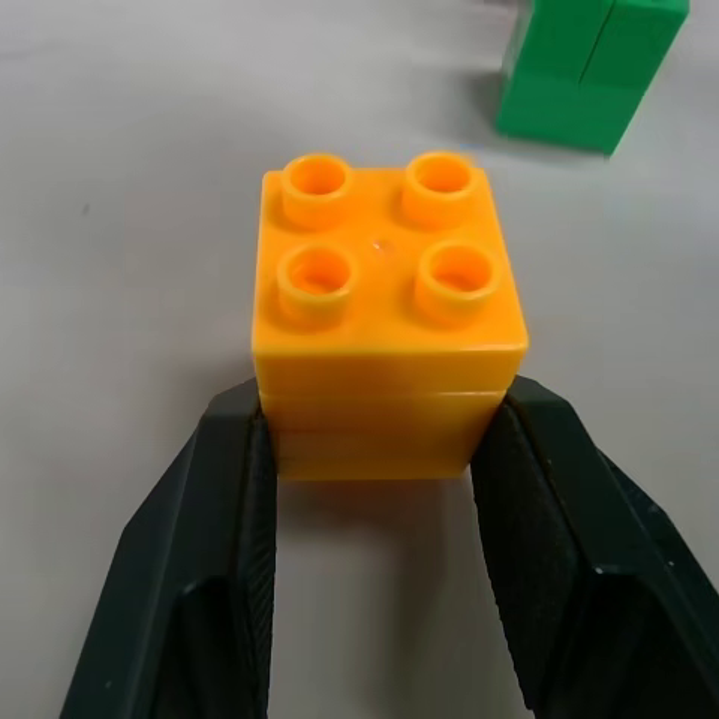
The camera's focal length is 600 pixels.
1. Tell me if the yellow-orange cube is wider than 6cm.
no
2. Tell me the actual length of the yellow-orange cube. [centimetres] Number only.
4.8
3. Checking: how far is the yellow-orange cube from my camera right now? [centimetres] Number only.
7.3
